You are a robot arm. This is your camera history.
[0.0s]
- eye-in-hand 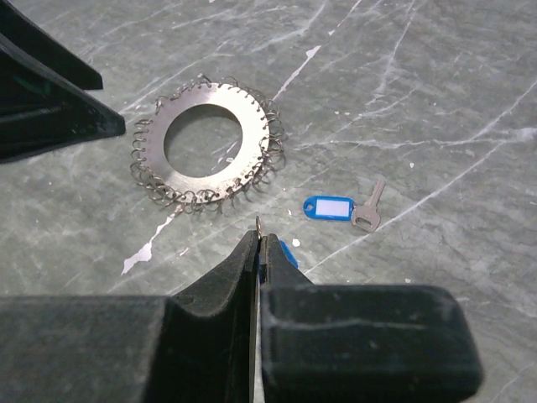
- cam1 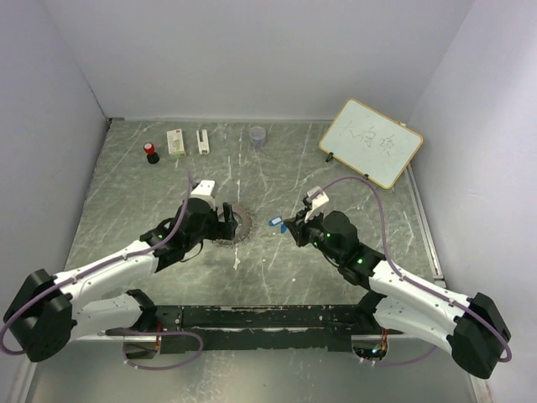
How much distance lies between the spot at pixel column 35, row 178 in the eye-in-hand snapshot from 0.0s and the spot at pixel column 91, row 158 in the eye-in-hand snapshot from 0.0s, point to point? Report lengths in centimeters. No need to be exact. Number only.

7

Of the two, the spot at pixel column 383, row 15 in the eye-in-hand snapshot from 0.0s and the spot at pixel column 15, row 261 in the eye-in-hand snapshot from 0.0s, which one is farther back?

spot at pixel column 383, row 15 in the eye-in-hand snapshot from 0.0s

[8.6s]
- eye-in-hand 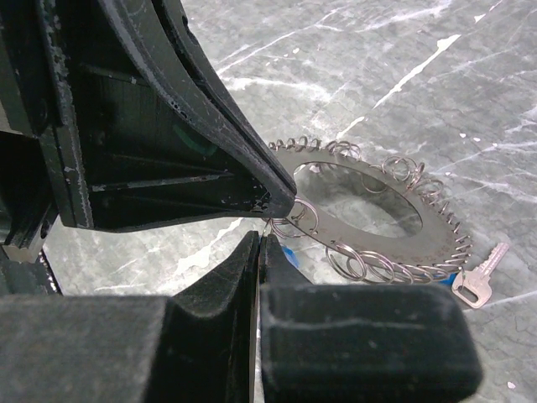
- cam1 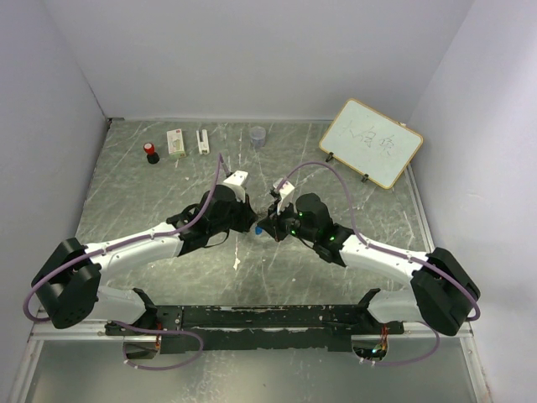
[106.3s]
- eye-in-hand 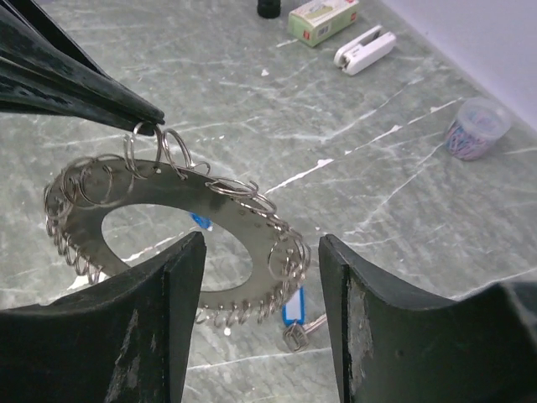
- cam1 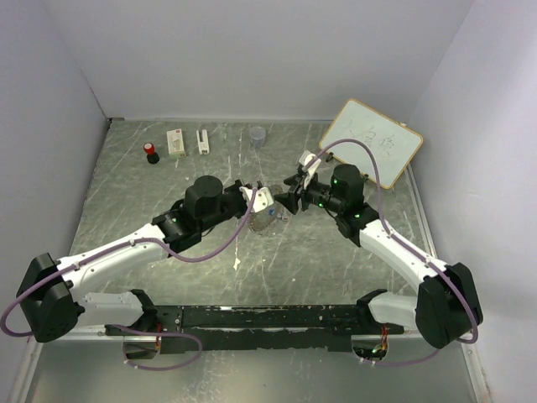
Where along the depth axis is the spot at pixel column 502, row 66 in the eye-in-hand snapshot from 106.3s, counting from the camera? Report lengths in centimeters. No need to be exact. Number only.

48

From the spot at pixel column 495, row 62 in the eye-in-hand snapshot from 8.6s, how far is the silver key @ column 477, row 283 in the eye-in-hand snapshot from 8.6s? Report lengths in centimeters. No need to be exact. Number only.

19

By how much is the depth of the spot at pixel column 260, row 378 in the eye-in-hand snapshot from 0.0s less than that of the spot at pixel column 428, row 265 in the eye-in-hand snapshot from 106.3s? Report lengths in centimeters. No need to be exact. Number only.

29

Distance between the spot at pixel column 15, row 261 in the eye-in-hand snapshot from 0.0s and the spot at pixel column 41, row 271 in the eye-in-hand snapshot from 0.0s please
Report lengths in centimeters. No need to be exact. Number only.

4

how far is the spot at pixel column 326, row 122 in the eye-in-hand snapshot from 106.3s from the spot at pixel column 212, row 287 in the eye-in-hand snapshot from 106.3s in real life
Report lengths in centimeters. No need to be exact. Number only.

26

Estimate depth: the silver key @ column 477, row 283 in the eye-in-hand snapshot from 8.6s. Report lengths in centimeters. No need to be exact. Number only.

23

